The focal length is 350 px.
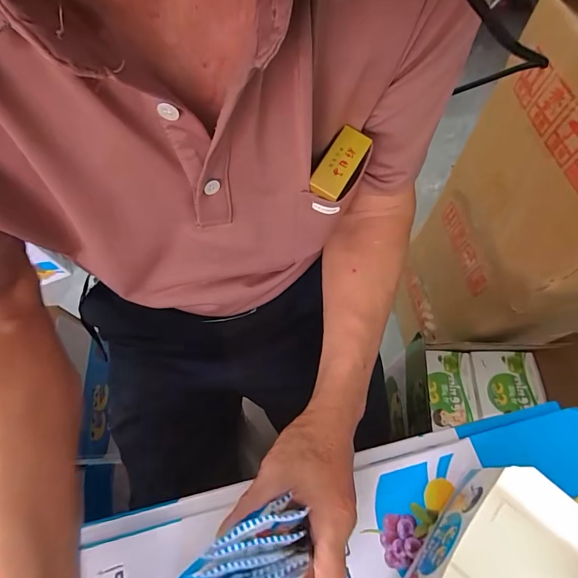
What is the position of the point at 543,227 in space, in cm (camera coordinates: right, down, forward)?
(27.7, -6.7, 38.6)

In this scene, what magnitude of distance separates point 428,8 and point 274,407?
429 millimetres

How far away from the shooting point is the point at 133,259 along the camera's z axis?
0.913 ft

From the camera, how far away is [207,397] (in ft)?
1.56

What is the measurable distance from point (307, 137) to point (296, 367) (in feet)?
1.08

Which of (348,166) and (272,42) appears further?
(348,166)

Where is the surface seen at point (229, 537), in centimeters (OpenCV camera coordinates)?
(-3.8, 15.8, 22.5)

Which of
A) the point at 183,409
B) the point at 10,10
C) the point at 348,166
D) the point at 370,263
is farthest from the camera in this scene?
the point at 183,409

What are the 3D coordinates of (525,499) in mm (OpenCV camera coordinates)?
(178, 159, 268)

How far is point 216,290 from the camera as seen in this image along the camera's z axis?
34.7 centimetres

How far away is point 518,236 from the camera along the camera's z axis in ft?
1.39

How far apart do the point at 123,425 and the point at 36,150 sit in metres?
0.36

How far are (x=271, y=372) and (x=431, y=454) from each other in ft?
0.73

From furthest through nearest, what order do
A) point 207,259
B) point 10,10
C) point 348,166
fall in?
point 207,259
point 348,166
point 10,10

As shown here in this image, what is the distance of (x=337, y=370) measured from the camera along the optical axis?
31.9 centimetres

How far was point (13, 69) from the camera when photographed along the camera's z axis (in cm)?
16.2

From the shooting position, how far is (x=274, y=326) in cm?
49.0

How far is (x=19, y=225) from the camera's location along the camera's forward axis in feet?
0.79

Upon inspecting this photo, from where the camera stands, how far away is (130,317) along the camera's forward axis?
1.509 ft

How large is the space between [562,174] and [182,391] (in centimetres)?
49.9

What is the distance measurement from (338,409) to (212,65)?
0.26m

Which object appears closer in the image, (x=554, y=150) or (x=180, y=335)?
(x=554, y=150)

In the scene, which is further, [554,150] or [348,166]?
[554,150]
